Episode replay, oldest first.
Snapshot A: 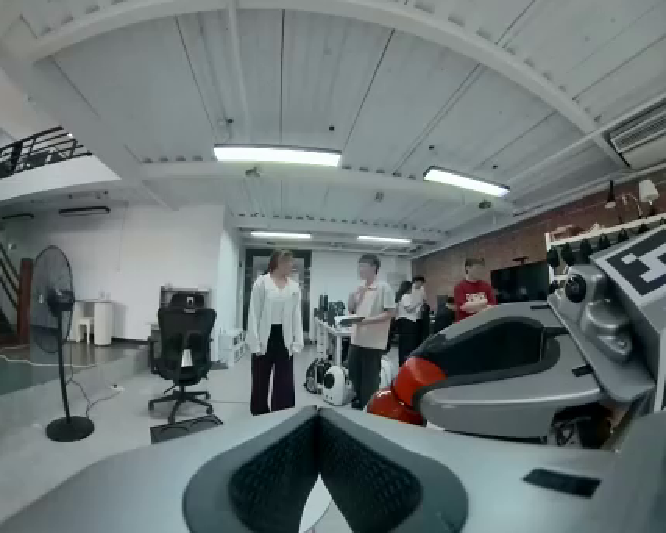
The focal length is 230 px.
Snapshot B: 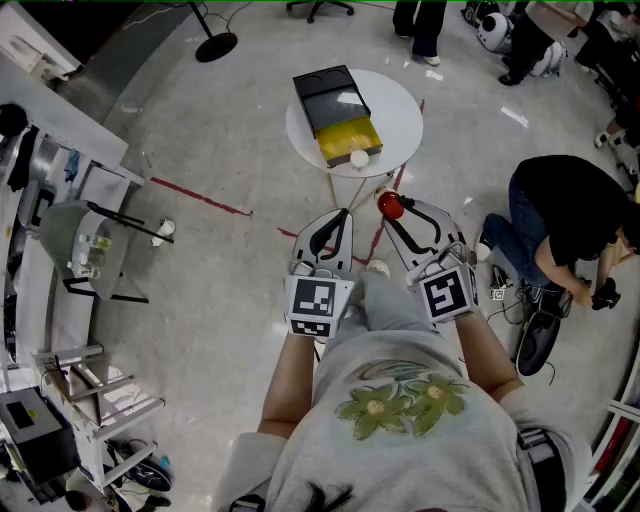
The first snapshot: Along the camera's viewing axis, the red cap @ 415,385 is 0.13m out.
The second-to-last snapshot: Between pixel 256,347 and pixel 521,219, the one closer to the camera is pixel 256,347.
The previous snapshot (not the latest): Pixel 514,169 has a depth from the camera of 2.72m.
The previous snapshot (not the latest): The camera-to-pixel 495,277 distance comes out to 3.67m.
